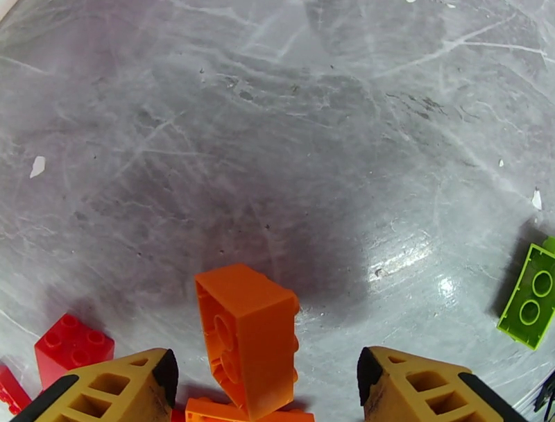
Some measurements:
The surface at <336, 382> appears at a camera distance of 12.4 cm.
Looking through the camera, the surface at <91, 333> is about 10.9 cm away.
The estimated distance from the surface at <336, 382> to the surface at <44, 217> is 16.1 cm.
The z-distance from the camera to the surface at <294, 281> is 10.9 cm.
